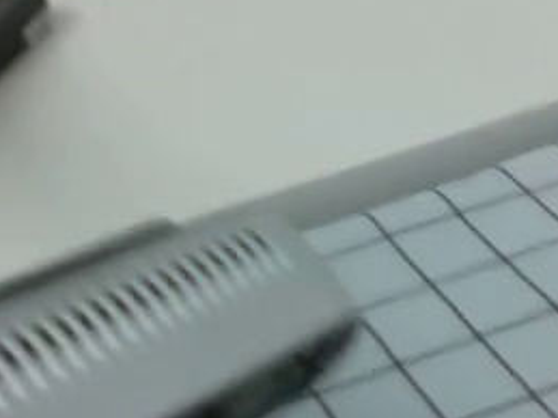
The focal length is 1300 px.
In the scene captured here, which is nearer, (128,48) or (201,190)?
(201,190)

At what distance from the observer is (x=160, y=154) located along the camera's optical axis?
2.361 ft

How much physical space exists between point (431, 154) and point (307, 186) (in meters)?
0.074

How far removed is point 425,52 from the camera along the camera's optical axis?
794 millimetres

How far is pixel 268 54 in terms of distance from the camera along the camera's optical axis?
2.653ft

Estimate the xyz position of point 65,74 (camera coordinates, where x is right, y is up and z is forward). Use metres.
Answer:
(-0.132, 0.083, 0.813)

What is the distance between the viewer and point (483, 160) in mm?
725

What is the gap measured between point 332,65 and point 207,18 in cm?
11.3

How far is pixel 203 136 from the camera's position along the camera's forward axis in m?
0.732

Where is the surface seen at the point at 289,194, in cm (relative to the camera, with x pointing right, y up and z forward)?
(0.6, 0.7, 67.9)

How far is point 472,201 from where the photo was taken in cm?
65.9

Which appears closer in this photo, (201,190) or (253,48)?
(201,190)

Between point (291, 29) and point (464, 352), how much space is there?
0.339m

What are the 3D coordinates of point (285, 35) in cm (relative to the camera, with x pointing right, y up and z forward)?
(0.4, 10.8, 83.0)

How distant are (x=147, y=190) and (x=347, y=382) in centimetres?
19.1

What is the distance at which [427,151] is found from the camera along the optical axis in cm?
70.4

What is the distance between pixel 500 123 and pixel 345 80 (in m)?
0.103

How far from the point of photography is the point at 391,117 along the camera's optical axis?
2.402 feet

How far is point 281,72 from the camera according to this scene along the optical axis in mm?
790

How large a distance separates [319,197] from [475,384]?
180 mm
